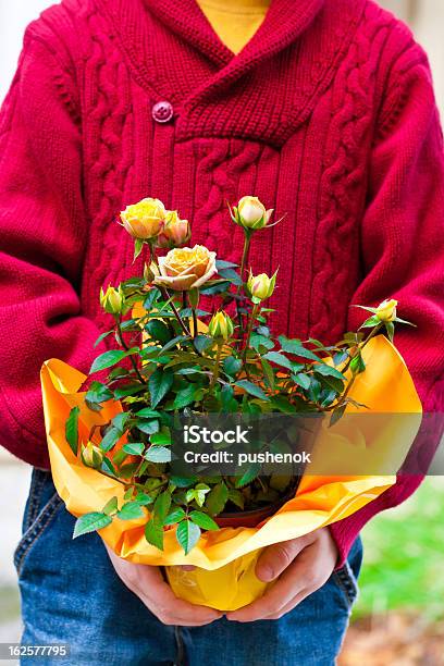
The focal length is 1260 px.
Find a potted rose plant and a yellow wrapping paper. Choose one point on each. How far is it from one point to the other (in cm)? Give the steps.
Potted rose plant: at (199, 375), depth ~ 111.9 cm
Yellow wrapping paper: at (237, 545), depth ~ 113.0 cm
Offset in the image plane ~ 15.6 cm
Depth offset = 113.0 - 111.9 = 1.1 cm
Distance = sqrt(offset in the image plane**2 + depth offset**2) = sqrt(15.6**2 + 1.1**2) = 15.6 cm
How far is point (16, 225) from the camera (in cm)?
134.0
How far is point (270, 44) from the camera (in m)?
1.376
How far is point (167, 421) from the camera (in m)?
1.117
